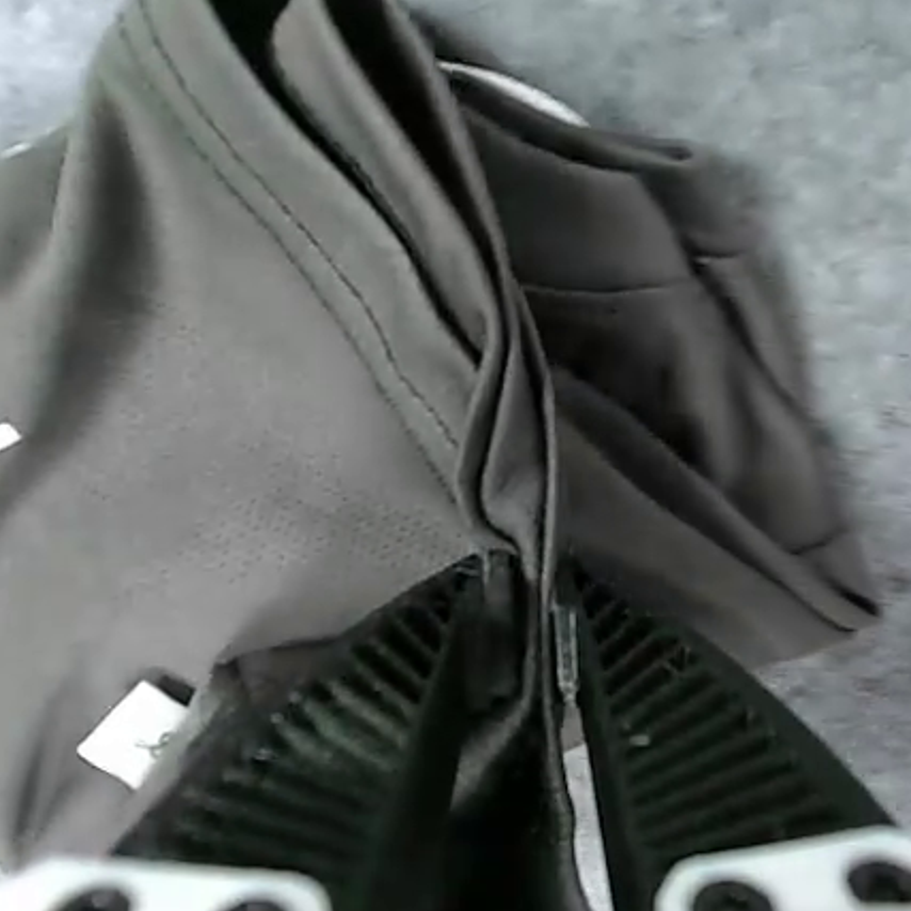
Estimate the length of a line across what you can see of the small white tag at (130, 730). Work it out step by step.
True size ≈ 1.3 cm
Endpoints: (109, 715), (159, 751)
Size in the image = √((159 − 109)² + (751 − 715)²) = 62 px
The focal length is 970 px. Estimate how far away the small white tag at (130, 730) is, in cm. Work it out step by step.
Depth = focal length × true size ÷ size in the image = 970 × 1.3 ÷ 62 = 20.3 cm
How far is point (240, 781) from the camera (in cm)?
8.8
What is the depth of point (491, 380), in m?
0.140
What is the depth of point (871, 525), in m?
0.207
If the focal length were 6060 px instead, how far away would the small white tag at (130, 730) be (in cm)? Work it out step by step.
Depth = focal length × true size ÷ size in the image = 6060 × 1.3 ÷ 62 = 127.1 cm
